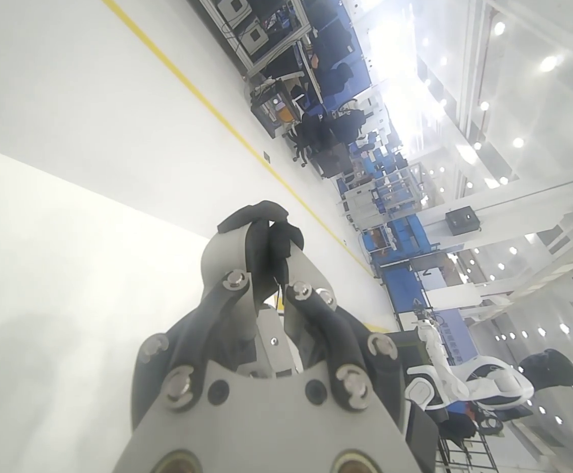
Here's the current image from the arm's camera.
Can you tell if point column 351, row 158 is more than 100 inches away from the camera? Yes
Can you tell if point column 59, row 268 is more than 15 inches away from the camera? No
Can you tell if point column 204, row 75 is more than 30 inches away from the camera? Yes
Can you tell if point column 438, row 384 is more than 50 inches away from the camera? Yes
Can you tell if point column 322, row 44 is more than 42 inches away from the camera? Yes
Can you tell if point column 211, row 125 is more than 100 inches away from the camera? No
